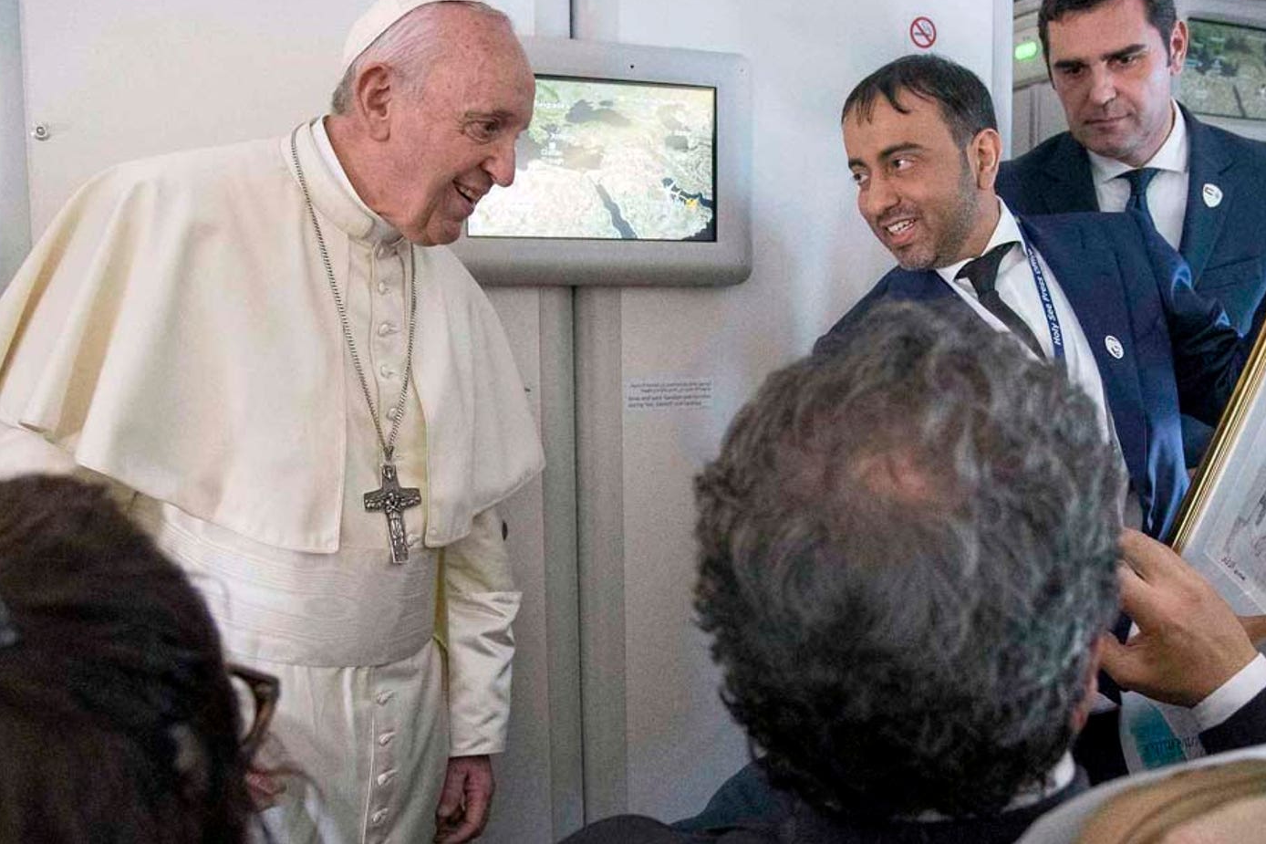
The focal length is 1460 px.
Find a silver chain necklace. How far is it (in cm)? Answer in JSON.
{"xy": [388, 443], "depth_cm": 162.3}
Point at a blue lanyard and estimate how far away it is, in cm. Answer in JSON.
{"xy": [1046, 301], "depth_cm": 181.1}
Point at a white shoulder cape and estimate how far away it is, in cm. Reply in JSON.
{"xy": [238, 350], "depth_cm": 154.2}
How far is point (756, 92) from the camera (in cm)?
206.5
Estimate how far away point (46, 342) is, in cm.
149.8
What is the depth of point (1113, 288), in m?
1.834
